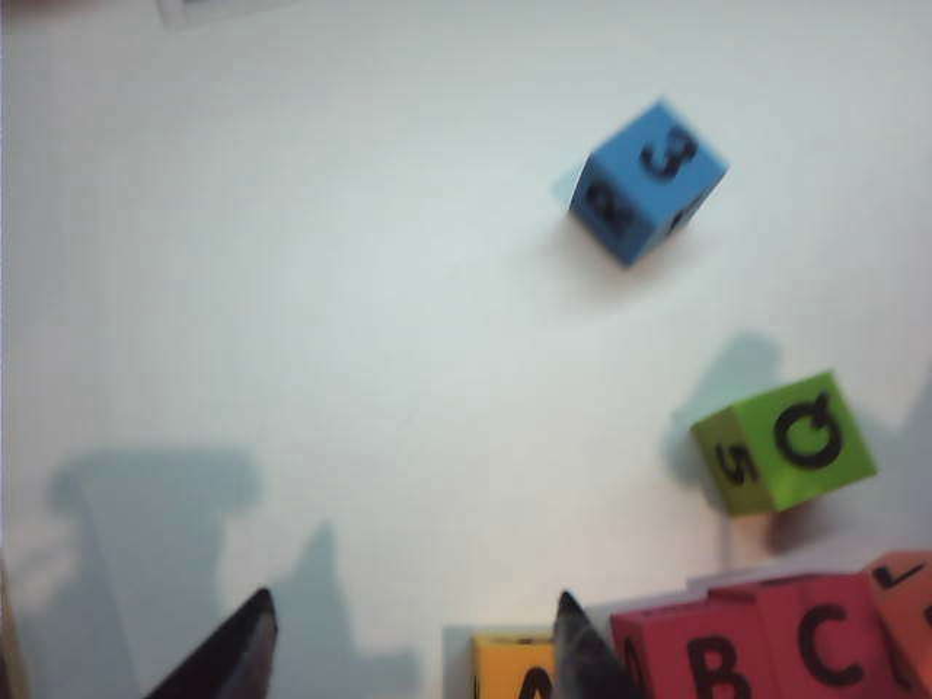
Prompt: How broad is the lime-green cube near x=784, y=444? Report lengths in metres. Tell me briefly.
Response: The lime-green cube near x=784, y=444 has a width of 0.068 m.

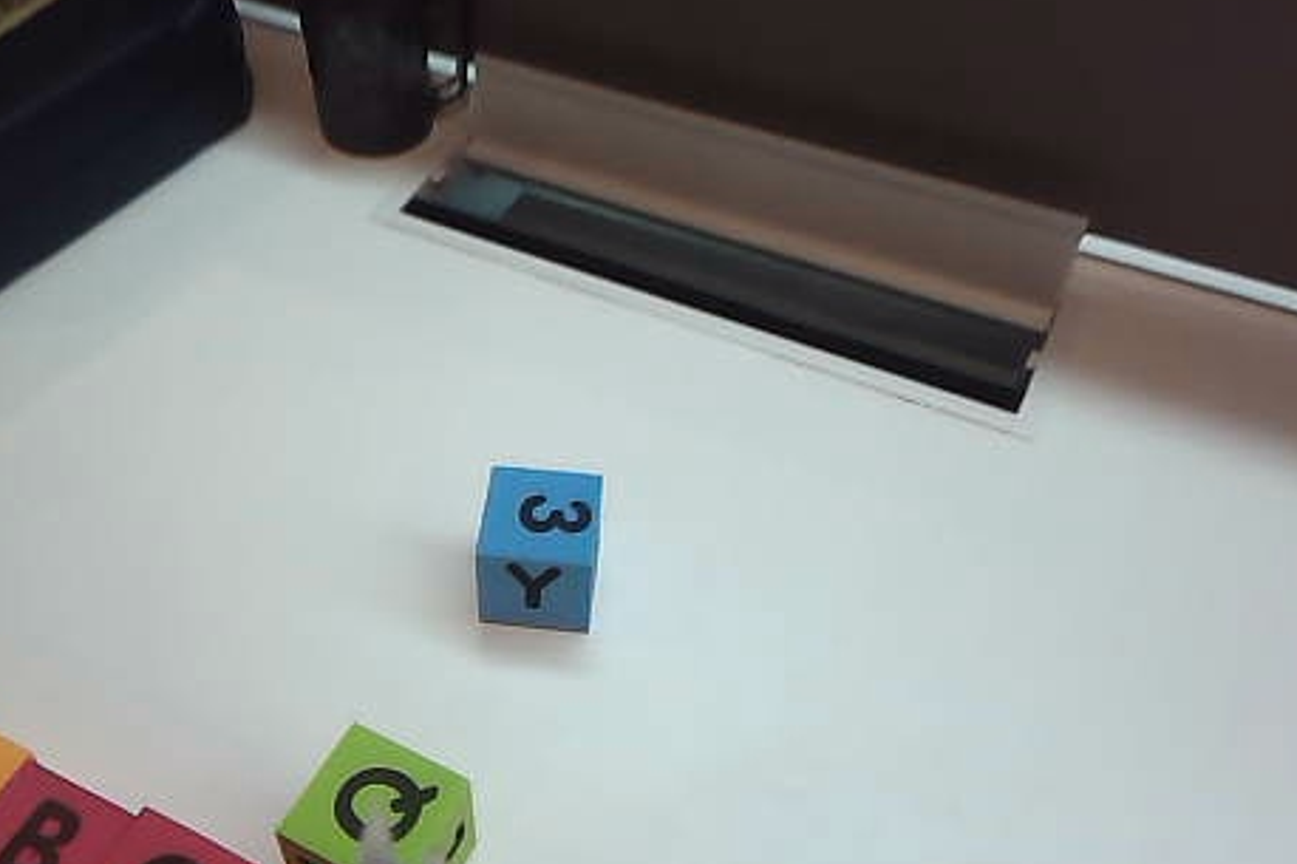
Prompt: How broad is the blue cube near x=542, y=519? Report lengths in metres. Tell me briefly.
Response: The blue cube near x=542, y=519 has a width of 0.049 m.

